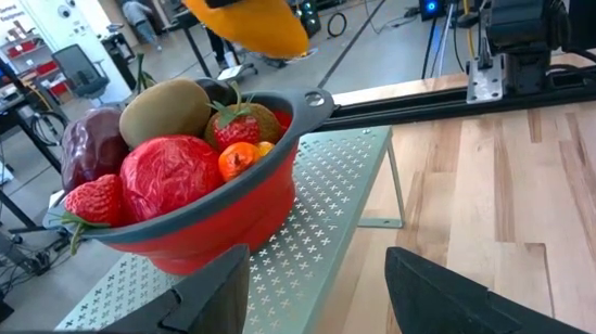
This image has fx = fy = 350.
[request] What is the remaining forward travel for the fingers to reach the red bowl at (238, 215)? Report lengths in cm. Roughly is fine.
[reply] 12 centimeters
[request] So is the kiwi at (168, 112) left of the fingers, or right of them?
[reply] Left
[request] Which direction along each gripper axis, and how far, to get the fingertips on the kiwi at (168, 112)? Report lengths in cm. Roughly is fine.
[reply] Left 9 centimeters, up 3 centimeters and forward 16 centimeters
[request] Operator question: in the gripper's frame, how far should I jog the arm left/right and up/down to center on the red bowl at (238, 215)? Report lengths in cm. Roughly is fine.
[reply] Left 4 centimeters and down 3 centimeters
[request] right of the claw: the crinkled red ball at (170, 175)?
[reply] No
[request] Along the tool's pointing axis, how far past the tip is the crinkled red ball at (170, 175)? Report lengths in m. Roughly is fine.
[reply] 0.11 meters
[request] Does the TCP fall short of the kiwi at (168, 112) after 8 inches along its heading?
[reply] No
